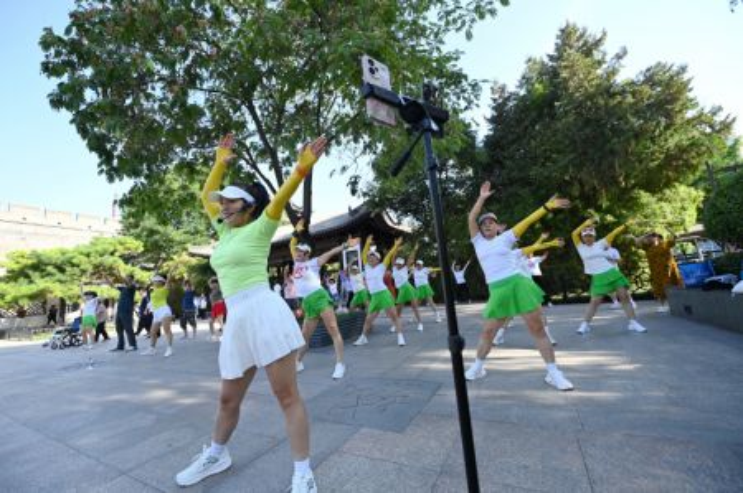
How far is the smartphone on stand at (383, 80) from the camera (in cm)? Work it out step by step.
Edge pixels: (374, 58), (383, 124)
Real span ≈ 31.1 cm
Apparent span = √((383 − 374)² + (124 − 58)²) = 67 px
Focal length ≈ 380 px
Depth = focal length × real span ÷ apparent span = 380 × 31.1 ÷ 67 = 176.4 cm
